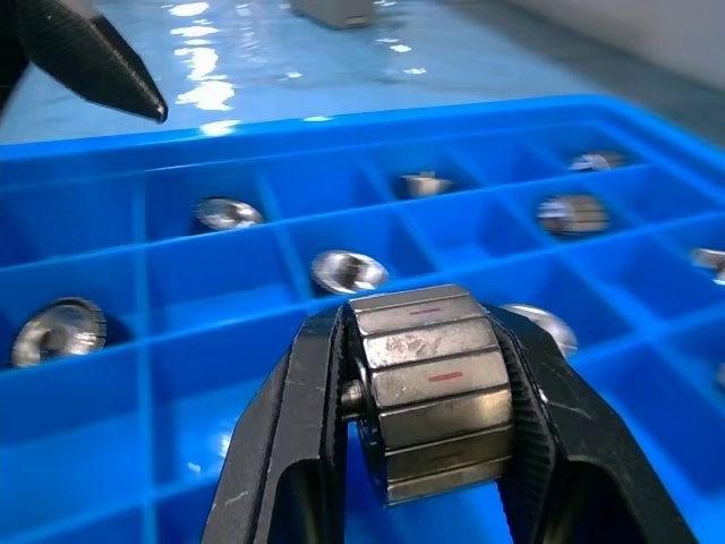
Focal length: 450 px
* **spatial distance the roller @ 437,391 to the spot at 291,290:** 0.13 m
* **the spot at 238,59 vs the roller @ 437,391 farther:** the spot at 238,59
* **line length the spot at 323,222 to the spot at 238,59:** 0.36 m
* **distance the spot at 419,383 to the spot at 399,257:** 0.13 m
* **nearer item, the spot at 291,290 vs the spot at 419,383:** the spot at 419,383
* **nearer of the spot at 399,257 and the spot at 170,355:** the spot at 170,355
